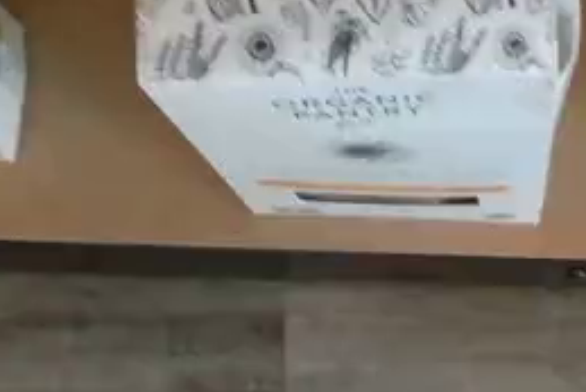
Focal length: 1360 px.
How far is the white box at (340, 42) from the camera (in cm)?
38.3
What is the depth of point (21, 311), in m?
0.637
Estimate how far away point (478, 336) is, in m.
0.630
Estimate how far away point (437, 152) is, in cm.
45.1
